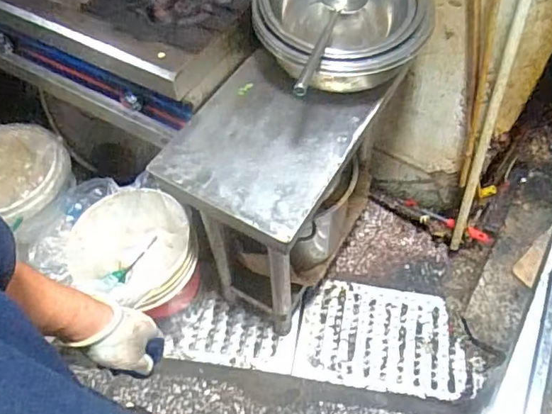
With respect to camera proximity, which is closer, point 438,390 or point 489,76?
point 489,76

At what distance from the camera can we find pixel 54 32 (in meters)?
1.10

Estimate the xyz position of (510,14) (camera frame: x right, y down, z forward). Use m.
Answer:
(0.501, -0.411, 1.090)

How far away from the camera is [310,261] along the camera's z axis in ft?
4.58

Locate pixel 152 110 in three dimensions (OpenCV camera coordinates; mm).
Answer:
(-260, -204, 1131)

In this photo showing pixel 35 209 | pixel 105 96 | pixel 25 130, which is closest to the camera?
pixel 105 96

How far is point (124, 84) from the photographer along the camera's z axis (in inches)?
43.59

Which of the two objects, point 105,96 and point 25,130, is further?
point 25,130

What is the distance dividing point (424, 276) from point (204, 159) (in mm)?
880

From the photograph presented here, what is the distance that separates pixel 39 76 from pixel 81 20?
270 millimetres

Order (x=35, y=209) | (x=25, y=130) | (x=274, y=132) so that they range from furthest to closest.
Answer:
(x=25, y=130) → (x=35, y=209) → (x=274, y=132)

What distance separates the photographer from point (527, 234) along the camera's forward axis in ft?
5.63

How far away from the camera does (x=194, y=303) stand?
1507 millimetres

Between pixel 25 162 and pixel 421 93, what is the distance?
112.2 cm

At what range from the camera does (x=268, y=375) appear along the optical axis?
4.769 ft

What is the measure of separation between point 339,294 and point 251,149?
2.310 feet

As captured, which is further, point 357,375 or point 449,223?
point 449,223

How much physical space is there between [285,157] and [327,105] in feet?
0.54

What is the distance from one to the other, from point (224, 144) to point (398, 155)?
2.373 ft

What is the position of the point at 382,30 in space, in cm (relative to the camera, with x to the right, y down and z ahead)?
(22.6, -37.6, 110.1)

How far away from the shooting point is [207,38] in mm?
1069

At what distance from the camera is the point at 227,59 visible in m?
1.10

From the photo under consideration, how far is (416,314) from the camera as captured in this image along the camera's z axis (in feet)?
5.04
